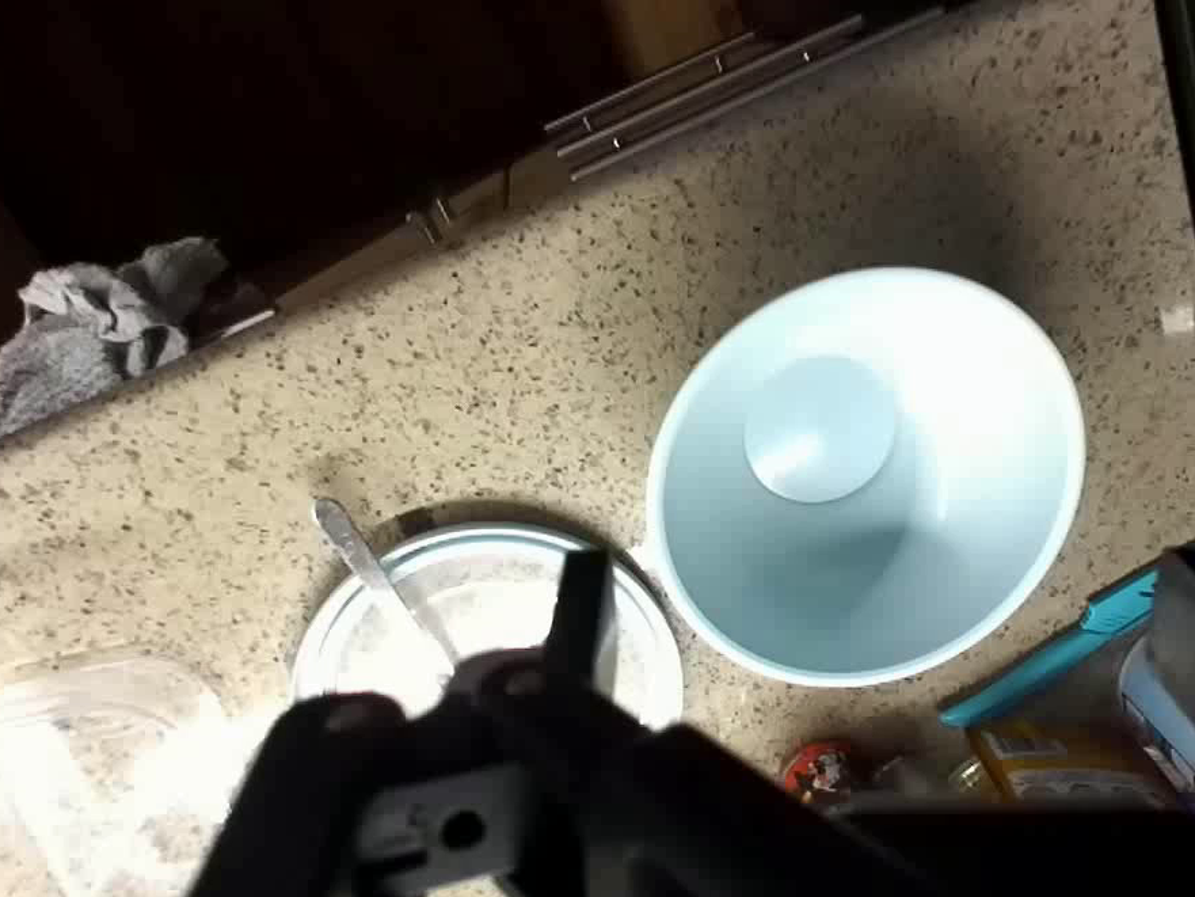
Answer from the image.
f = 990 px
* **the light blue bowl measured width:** 18.3 centimetres
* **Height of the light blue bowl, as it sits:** 7.8 centimetres
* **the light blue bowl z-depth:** 48.9 centimetres
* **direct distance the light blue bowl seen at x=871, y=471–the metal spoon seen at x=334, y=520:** 25.2 centimetres
